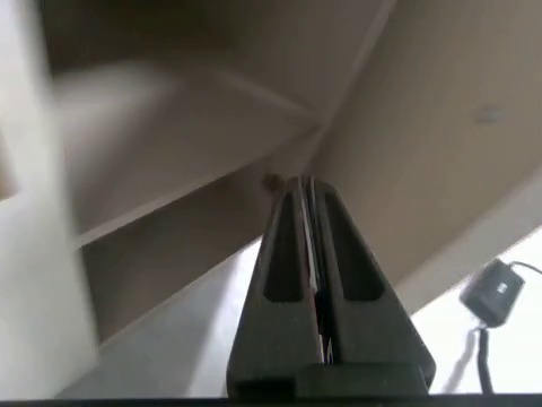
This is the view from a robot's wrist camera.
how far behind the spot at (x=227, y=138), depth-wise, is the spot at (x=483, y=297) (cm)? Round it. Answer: 39 cm
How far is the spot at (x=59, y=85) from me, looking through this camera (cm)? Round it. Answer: 45 cm
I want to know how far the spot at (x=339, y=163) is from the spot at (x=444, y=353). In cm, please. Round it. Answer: 56 cm
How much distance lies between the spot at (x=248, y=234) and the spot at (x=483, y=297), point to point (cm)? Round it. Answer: 60 cm
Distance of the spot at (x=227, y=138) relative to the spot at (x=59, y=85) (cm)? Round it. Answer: 21 cm
